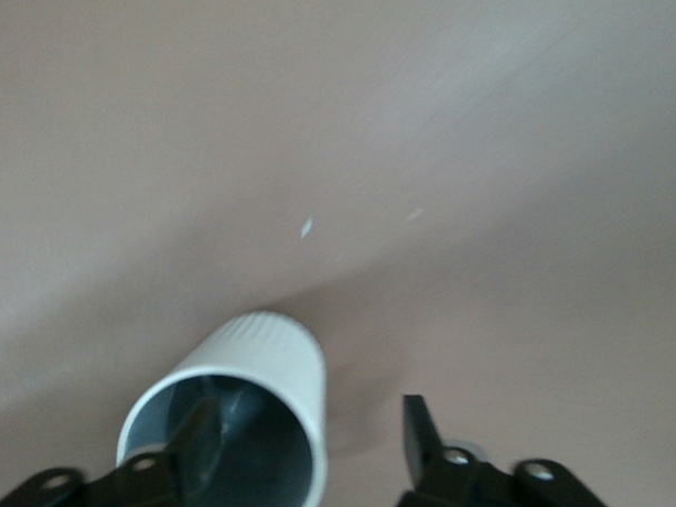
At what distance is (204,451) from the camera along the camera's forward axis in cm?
13.6

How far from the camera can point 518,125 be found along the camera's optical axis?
244 millimetres

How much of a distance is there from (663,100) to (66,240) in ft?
1.17

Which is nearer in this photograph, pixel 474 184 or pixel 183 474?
pixel 183 474

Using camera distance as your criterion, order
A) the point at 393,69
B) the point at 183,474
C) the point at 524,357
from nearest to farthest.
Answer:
the point at 183,474 → the point at 393,69 → the point at 524,357

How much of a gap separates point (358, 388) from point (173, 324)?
120 mm

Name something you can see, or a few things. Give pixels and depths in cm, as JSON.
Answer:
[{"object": "cup", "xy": [274, 360], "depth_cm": 19.2}]

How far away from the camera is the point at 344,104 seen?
243 mm

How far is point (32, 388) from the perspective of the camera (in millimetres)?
263

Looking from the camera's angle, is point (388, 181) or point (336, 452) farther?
point (336, 452)

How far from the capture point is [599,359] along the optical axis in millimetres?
260

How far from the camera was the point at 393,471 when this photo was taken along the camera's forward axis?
27.1 cm

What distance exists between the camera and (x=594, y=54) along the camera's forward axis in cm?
23.8

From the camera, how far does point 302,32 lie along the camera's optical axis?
23.9cm

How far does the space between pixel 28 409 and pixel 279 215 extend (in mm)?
201

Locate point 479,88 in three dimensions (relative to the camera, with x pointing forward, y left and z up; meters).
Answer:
(0.241, -0.080, 0.094)

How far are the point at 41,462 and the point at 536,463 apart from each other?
0.989ft

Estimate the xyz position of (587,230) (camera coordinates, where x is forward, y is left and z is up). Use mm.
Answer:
(251, -148, 13)
